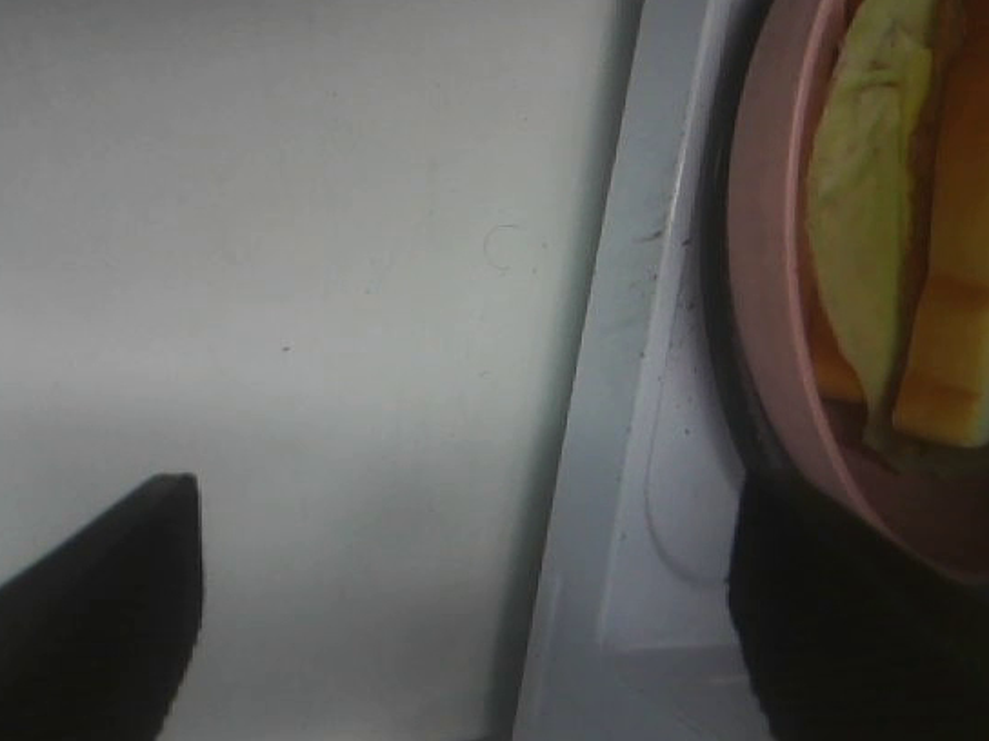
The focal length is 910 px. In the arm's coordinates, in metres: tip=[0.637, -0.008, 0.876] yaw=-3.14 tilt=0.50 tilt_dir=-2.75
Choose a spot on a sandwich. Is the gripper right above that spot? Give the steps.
Sandwich: at (951, 211)
Where the gripper would land: (232, 341)
Offset right in the image ≈ 0.158 m
Offset up in the image ≈ 0.035 m
Image right, in the arm's axes = (cos(yaw), sin(yaw)) = (cos(-3.14), sin(-3.14)) = (-1.000, -0.002)
Image up, in the arm's axes = (-sin(yaw), cos(yaw)) = (0.002, -1.000)
Move = offset right × image right + offset up × image up = 0.158 × (-1.000, -0.002) + 0.035 × (0.002, -1.000) = (-0.158, -0.035) m
Goal = tip + move = (0.637, -0.008) + (-0.158, -0.035) = (0.479, -0.043) m
Distance to move = √((-0.158)² + (-0.035)²) = 0.162 m
Lined up (within 0.02 m)? 0.162 ≥ 0.02, so no
